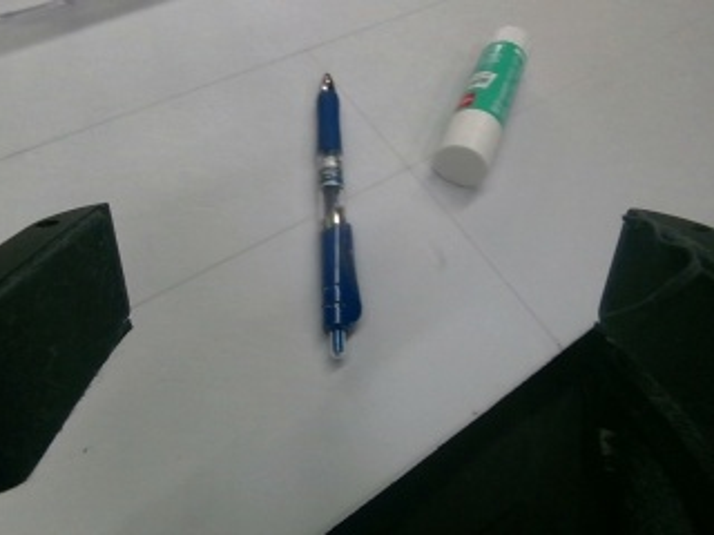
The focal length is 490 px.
Measured in 3D, the distance from pixel (333, 502) to pixel (161, 117) is 19 centimeters.
Measured in 3D, the distance from pixel (199, 114) to the blue pen at pixel (333, 228) is 9 centimeters.
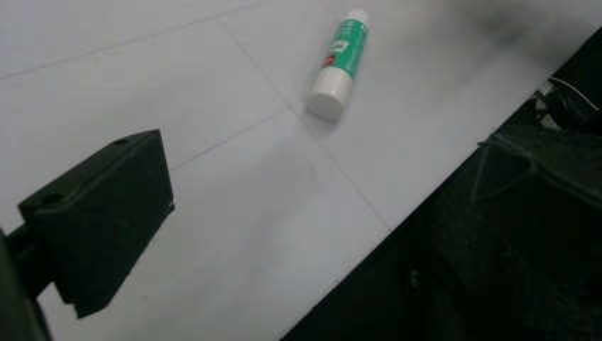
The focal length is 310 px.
Measured in 3D, the distance from the glue stick at pixel (341, 60) to pixel (428, 235) is 15 centimeters.
Measured in 3D, the distance from pixel (117, 100) to pixel (195, 284) is 12 centimeters.
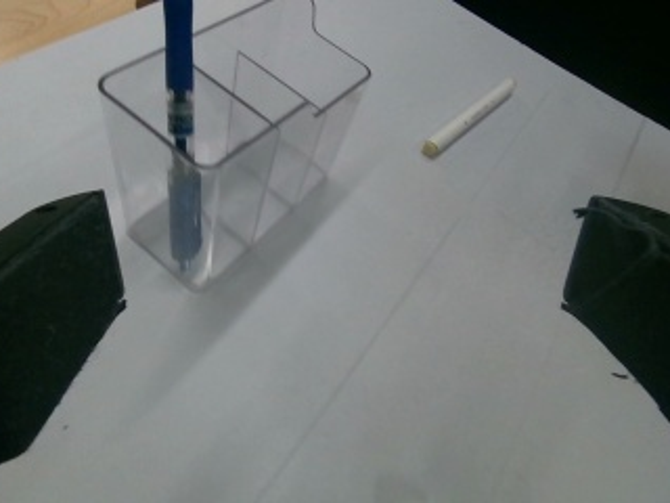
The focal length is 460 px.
Measured in 3D, the distance from pixel (227, 424) to the pen at pixel (179, 158) is 13 centimeters.
Measured in 3D, the distance from pixel (74, 185) to pixel (436, 206) is 23 centimeters.
